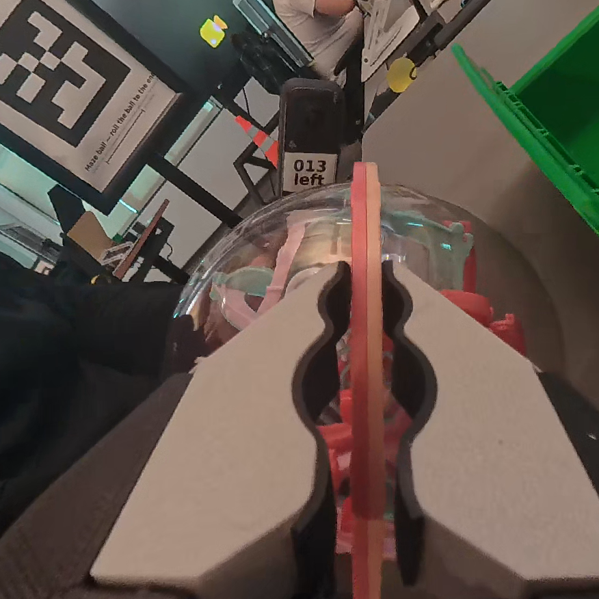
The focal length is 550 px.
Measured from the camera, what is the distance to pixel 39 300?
0.462 meters

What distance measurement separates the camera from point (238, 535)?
6.8cm

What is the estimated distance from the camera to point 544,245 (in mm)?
313

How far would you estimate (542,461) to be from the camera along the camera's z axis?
7.3 cm

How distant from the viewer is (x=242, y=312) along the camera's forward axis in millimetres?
184
